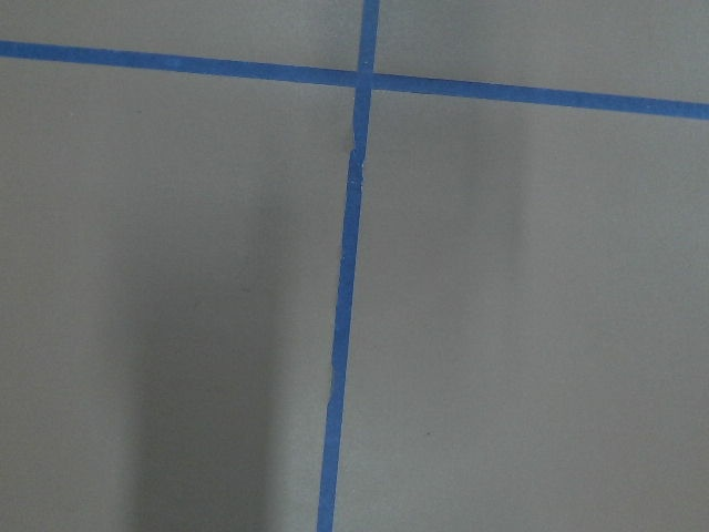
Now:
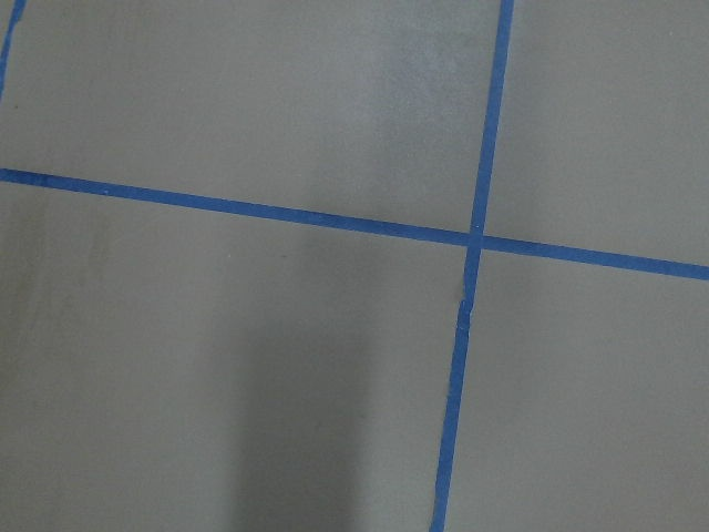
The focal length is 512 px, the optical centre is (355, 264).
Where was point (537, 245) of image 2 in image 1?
[436, 81]
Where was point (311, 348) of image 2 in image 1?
[181, 217]
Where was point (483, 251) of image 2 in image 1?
[374, 91]
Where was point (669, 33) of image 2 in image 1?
out of view
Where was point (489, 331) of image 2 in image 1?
[384, 184]
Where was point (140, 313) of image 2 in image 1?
out of view
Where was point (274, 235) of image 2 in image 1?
[124, 86]
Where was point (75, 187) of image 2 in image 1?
out of view
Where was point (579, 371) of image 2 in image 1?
[486, 222]
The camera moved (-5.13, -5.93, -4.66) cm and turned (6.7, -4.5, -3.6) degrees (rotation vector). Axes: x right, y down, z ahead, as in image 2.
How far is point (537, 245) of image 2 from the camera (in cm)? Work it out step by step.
Match in image 1: (436, 81)
Lens distortion: small
Corrected for the turn = (436, 81) rotated by (-6.7, 4.5, 3.6) degrees = (484, 150)
Shift in y = 150 - 245 = -95 px
Pixels from centre = 150 - 264 = -114 px
Depth = (focal length · move down - pixels from centre · move ahead) / shift = (512 · (-5.93) - (-114) · (-4.66)) / (-95) = (-3036.16 - 531.24) / (-95) = -3567.4 / (-95) = 37.6 cm
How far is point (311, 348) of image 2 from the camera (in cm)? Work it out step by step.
Match in image 1: (181, 217)
Lens distortion: small
Corrected for the turn = (181, 217) rotated by (-6.7, 4.5, 3.6) degrees = (227, 268)
Shift in x = 227 - 311 = -84 px
Pixels from centre = 227 - 355 = -128 px
Depth = (focal length · move right - pixels from centre · move ahead) / shift = (512 · (-5.13) - (-128) · (-4.66)) / (-84) = (-2626.56 - 596.48) / (-84) = -3223.04 / (-84) = 38.4 cm
